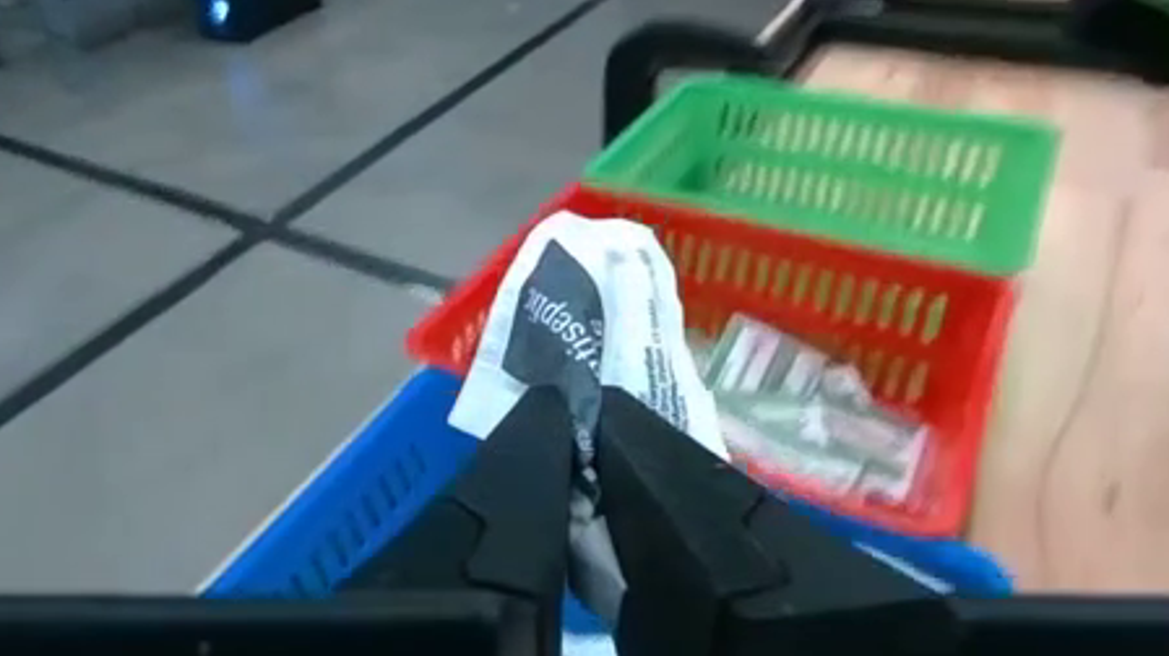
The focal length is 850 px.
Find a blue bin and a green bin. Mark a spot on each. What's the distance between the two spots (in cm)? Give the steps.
Blue bin: pixel (407, 454), depth ~ 23.8 cm
Green bin: pixel (904, 180), depth ~ 36.1 cm
Offset in the image plane ~ 22.0 cm
Depth offset = 36.1 - 23.8 = 12.3 cm
Total distance = sqrt(offset in the image plane**2 + depth offset**2) = sqrt(22.0**2 + 12.3**2) = 25.2 cm
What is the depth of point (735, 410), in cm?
26.9
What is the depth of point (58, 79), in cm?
323.3
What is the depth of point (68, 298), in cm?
199.0
